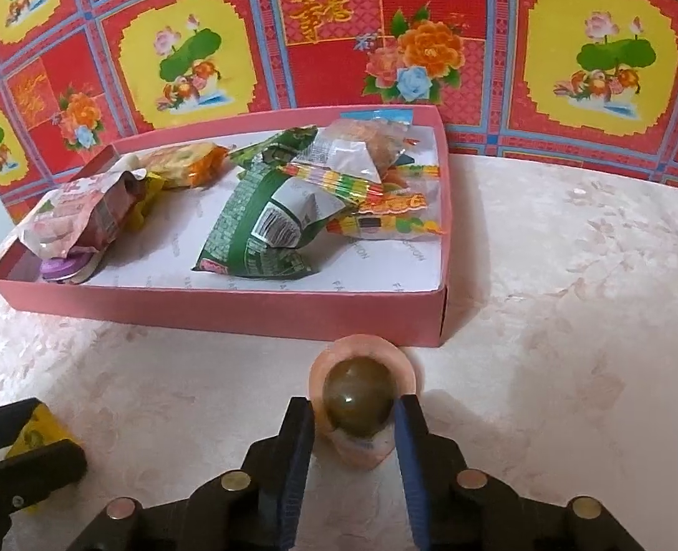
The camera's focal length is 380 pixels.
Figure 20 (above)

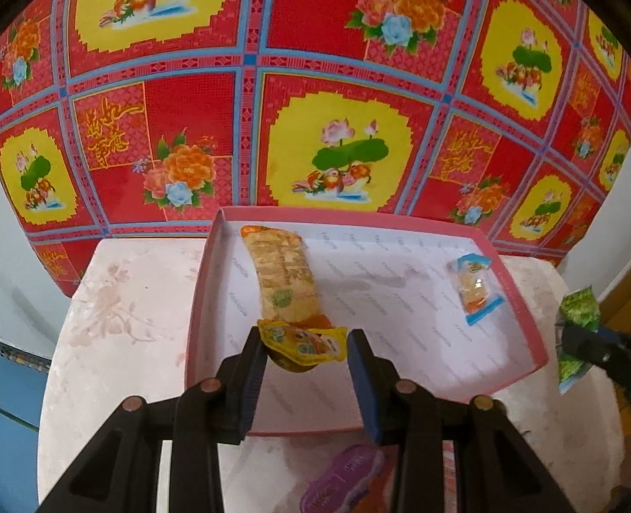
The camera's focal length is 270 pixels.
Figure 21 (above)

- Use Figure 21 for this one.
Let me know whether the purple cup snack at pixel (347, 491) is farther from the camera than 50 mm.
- yes
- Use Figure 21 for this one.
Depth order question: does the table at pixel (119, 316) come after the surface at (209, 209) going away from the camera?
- no
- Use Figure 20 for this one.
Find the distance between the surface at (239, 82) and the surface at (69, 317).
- ~196 mm
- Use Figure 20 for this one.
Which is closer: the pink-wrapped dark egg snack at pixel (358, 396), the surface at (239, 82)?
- the pink-wrapped dark egg snack at pixel (358, 396)
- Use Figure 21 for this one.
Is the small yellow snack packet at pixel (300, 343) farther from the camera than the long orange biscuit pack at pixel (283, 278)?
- no
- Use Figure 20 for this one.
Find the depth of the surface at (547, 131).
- ~230 mm
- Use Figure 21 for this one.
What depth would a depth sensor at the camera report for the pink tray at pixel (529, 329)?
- ~187 mm
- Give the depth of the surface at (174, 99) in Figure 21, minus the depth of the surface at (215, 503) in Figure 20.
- 73 mm
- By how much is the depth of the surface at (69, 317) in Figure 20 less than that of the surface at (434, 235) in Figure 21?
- 83 mm
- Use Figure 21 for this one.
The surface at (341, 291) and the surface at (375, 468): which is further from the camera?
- the surface at (341, 291)
